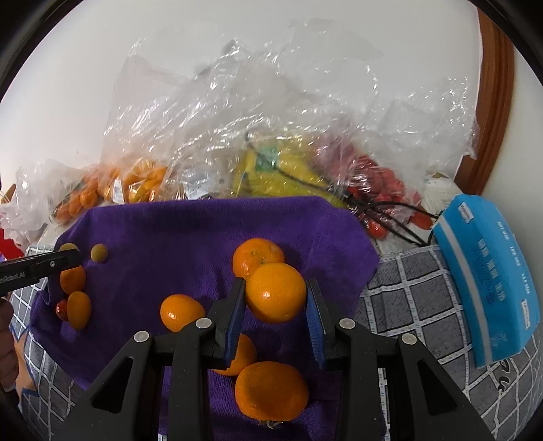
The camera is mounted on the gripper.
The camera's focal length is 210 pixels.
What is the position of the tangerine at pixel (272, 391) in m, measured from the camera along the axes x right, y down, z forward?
(-0.001, 0.083, 0.085)
